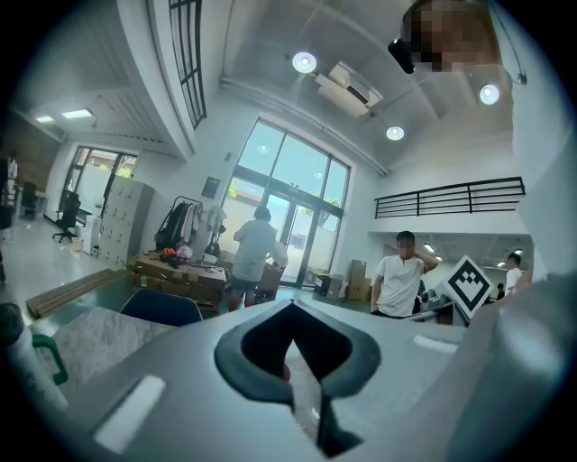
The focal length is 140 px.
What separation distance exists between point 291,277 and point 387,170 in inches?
201.75

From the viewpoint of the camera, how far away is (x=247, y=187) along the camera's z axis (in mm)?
3253

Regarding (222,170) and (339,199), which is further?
(339,199)

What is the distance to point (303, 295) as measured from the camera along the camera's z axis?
10.785ft

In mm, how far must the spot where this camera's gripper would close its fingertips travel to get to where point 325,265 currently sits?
4256

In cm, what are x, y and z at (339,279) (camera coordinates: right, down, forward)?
(131.9, 123.1, 344.3)

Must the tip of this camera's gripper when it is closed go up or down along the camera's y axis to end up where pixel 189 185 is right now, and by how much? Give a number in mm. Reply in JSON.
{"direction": "up", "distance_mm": 1086}

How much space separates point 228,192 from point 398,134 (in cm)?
495.4

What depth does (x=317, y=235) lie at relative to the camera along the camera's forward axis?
13.202ft

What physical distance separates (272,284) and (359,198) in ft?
12.91

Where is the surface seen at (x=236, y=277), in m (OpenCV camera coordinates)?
(-0.644, 0.530, 1.536)

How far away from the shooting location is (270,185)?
342.7cm

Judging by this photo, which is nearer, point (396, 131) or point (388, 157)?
point (396, 131)

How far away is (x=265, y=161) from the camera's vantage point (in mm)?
3382

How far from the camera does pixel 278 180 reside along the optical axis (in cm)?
350.2

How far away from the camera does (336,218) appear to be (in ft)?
14.07

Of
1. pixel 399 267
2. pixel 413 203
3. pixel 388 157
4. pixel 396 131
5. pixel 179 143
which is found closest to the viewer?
pixel 399 267

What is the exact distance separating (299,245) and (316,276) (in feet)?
3.58

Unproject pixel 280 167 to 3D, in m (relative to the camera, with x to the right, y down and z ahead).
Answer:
(-0.260, -1.832, 3.549)

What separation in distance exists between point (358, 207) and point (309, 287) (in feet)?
9.94

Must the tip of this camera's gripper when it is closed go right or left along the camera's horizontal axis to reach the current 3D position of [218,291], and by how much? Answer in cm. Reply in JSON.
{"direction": "left", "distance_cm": 99.1}

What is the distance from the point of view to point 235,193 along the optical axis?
3145 mm

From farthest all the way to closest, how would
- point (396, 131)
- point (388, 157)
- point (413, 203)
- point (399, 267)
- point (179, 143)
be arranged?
point (388, 157) > point (413, 203) > point (396, 131) > point (179, 143) > point (399, 267)

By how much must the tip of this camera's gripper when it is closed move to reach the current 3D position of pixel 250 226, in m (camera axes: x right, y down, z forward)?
(-0.480, -0.130, 1.459)

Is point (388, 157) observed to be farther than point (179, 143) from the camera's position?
Yes

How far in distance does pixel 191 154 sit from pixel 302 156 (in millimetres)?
2993

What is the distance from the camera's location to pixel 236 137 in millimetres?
2812
